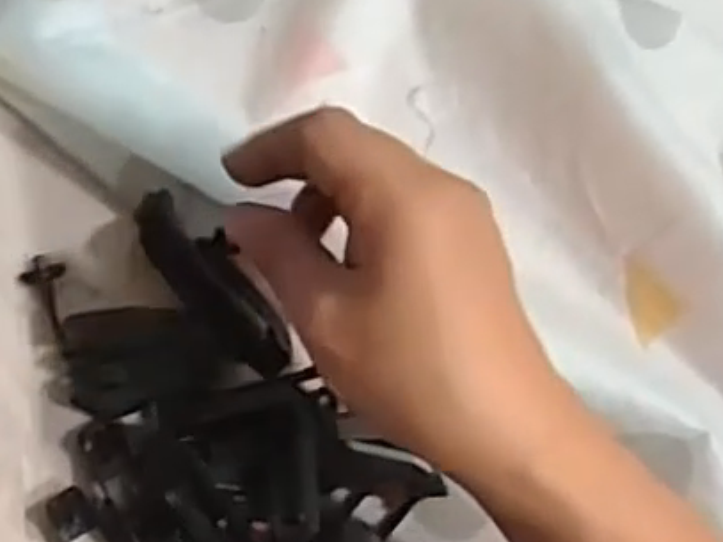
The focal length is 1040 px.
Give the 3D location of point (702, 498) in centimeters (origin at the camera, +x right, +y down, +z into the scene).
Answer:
(11.7, 8.1, 38.9)

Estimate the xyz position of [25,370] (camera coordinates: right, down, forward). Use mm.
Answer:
(-125, 37, 370)

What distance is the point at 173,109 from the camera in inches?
15.13

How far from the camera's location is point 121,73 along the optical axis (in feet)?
1.248

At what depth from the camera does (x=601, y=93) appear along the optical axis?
0.431 meters

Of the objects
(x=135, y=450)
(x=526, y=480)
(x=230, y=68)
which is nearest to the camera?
(x=526, y=480)

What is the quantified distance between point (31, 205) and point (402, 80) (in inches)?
6.29

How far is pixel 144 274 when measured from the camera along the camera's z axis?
0.385 meters

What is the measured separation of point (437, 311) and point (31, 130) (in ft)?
0.621

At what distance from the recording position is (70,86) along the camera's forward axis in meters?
0.373

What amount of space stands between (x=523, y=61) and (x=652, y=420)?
151mm

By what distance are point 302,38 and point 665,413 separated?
196mm

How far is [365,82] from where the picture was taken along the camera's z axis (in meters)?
0.426

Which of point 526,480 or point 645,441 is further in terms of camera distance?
point 645,441

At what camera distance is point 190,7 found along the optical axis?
0.411 m

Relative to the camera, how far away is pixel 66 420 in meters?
0.370

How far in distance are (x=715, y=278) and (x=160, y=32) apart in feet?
0.759

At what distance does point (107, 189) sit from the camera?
1.274 ft

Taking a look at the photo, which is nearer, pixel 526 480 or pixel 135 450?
pixel 526 480

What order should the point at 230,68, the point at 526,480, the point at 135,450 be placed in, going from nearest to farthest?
the point at 526,480
the point at 135,450
the point at 230,68

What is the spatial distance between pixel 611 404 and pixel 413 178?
0.142 metres

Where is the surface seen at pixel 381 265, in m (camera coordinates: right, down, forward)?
(0.004, -0.001, 0.286)

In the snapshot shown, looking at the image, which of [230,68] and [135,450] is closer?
[135,450]
